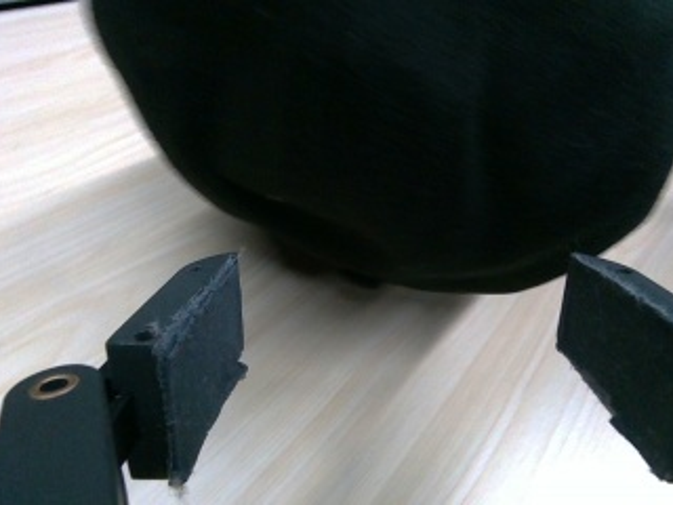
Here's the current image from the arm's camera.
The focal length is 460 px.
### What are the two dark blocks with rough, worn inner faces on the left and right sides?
They look like the fingers of a gripper.

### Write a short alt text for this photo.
A large, dark, rounded object hangs over a pale wood-grain surface, with two black gripper fingers in the foreground.

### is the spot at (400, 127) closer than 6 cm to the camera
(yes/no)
No

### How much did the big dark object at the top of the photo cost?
I can't tell its price from the photo.

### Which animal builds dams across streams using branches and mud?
Beavers build dams from branches and mud.

